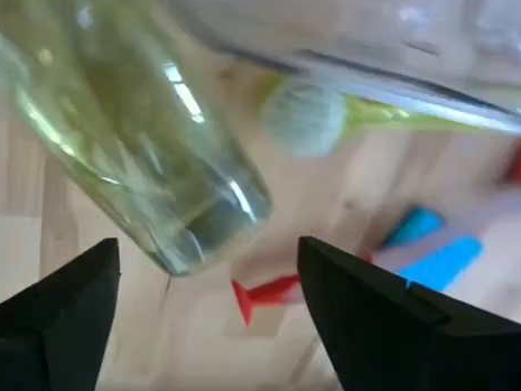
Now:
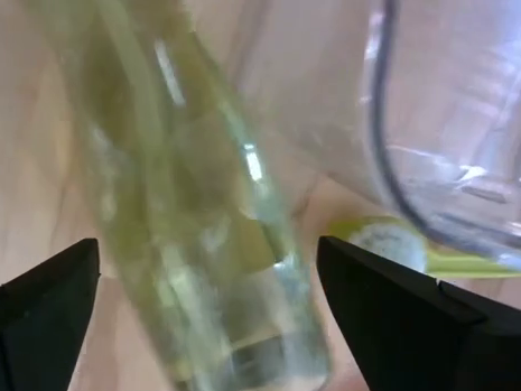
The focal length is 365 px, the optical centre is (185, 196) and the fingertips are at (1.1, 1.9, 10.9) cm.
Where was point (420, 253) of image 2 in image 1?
[340, 113]
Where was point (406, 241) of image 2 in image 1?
[324, 104]
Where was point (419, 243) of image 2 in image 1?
[338, 105]
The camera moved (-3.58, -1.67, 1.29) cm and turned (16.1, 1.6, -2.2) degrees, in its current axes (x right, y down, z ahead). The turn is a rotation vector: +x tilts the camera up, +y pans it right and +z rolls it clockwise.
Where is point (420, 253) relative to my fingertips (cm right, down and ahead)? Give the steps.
Same point in image 1: (340, 113)
Lens distortion: small
With the camera's turn undone = (340, 113) rotated by (-16.1, -1.6, 2.2) degrees = (326, 223)
Disparity in x = 326 − 420 = -94 px
Pixels from centre = 326 − 185 = 141 px
Depth = (focal length × move right − pixels from centre × move ahead) ÷ disparity = (365 × (-3.58) − 141 × 1.29) ÷ (-94) = (-1306.7 − 181.89) ÷ (-94) = -1488.59 ÷ (-94) = 15.8 cm
Right of the camera ≈ 10.3 cm
Down from the camera ≈ 2.5 cm
Offset = (right, down, depth) − fingertips = (10.3, 2.5, 15.8) − (1.1, 1.9, 10.9) = (9.2, 0.6, 4.9) cm
Between the fingers? no
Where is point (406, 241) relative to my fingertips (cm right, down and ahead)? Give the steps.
Same point in image 1: (324, 104)
Lens distortion: small
With the camera's turn undone = (324, 104) rotated by (-16.1, -1.6, 2.2) degrees = (310, 214)
Disparity in x = 310 − 406 = -96 px
Pixels from centre = 310 − 185 = 125 px
Depth = (focal length × move right − pixels from centre × move ahead) ÷ disparity = (365 × (-3.58) − 125 × 1.29) ÷ (-96) = (-1306.7 − 161.25) ÷ (-96) = -1467.95 ÷ (-96) = 15.3 cm
Right of the camera = (x − centre x) × depth ÷ focal length = (406 − 185) × 15.3 ÷ 365 = 9.3 cm
Down from the camera = (y − centre y) × depth ÷ focal length = (241 − 196) × 15.3 ÷ 365 = 1.9 cm
Offset = (right, down, depth) − fingertips = (9.3, 1.9, 15.3) − (1.1, 1.9, 10.9) = (8.2, 0.0, 4.4) cm
Between the fingers? no
